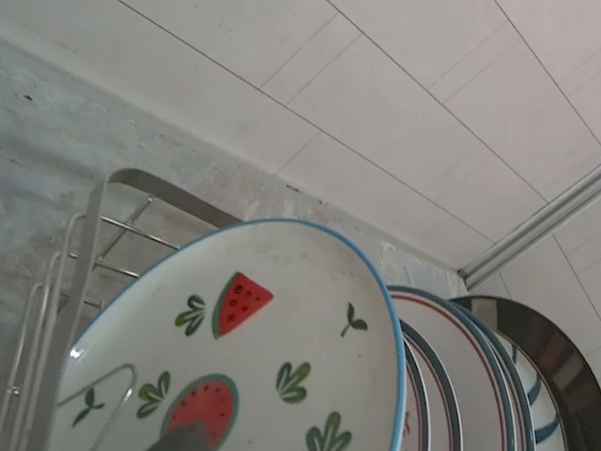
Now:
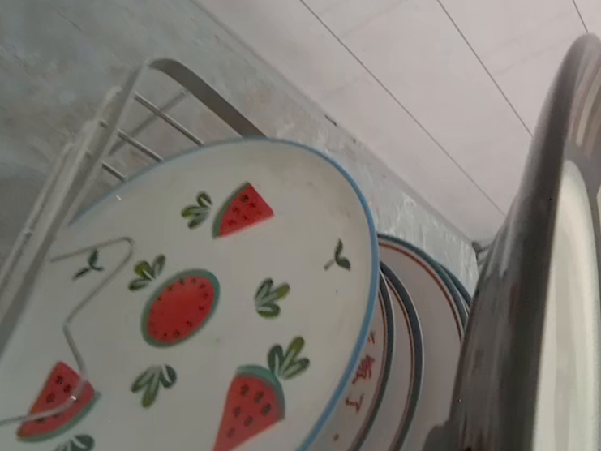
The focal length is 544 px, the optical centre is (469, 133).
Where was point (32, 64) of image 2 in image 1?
out of view
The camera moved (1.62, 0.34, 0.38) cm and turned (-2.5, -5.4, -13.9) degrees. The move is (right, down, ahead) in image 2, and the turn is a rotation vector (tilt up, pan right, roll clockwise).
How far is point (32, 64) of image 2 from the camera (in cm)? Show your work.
Same point in image 1: out of view, so can't triangulate
Estimated depth ≈ 34.7 cm
